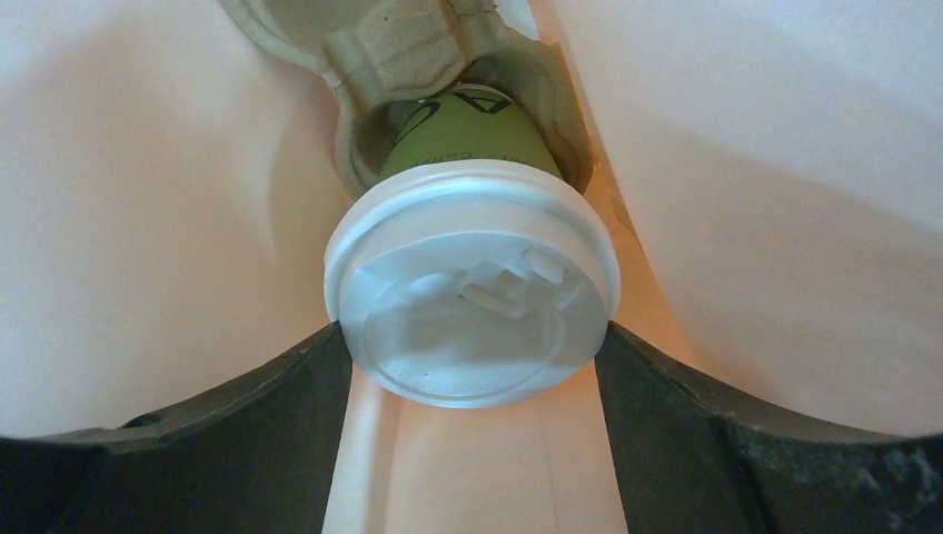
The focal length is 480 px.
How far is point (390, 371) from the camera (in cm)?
14.0
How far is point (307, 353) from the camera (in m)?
0.11
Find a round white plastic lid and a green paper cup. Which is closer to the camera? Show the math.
Round white plastic lid: at (473, 267), depth ≈ 11.8 cm
Green paper cup: at (469, 125), depth ≈ 15.0 cm
Comparison: 11.8 < 15.0
Closer to the camera: round white plastic lid
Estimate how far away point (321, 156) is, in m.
0.24
